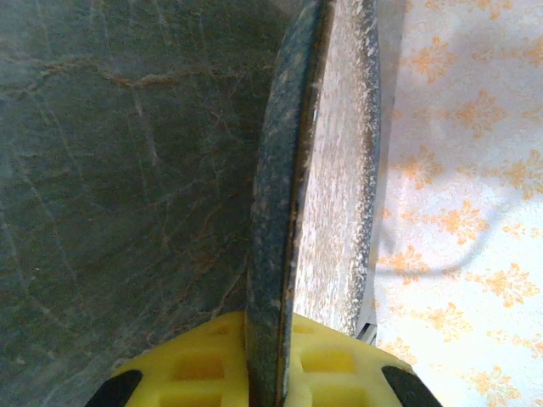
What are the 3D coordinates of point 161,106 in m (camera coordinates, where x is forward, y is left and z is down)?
(0.107, 0.034, -0.031)

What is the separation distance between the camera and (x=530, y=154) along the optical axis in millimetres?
401

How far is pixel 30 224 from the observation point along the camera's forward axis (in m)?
0.08

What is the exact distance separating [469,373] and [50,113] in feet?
1.86

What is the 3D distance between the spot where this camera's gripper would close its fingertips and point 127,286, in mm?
47

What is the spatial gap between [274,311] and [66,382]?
0.239 ft

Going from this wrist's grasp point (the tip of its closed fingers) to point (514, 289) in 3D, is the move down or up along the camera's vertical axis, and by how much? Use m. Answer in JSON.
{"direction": "down", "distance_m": 0.074}

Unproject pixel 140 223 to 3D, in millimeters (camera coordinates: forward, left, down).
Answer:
(105, 40, 6)

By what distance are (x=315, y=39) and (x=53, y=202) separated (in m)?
0.07

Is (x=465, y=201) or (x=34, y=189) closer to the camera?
(x=34, y=189)

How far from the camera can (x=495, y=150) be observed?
0.42 meters

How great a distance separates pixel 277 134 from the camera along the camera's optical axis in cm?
6.0

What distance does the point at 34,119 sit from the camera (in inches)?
2.98

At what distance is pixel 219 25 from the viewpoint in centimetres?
12.4

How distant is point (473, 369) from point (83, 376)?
525mm

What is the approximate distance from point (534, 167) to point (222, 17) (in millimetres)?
438

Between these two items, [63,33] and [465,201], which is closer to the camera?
[63,33]

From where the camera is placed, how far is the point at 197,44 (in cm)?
11.6

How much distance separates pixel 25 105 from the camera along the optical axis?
0.07 m

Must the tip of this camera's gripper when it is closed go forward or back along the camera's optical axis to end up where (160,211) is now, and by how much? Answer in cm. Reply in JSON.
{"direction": "forward", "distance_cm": 1.9}

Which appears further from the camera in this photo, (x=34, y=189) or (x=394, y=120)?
(x=394, y=120)

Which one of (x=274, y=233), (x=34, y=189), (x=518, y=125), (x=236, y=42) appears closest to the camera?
(x=274, y=233)

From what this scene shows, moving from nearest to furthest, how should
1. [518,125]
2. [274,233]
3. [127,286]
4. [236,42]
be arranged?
[274,233] < [127,286] < [236,42] < [518,125]

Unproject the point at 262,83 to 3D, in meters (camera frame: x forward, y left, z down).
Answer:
(0.155, 0.002, -0.056)

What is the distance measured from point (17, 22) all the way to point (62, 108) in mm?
19

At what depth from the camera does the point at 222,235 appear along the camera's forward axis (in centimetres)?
14.4

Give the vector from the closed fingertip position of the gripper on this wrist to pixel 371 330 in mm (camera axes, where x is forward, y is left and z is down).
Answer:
(413, -157, 157)
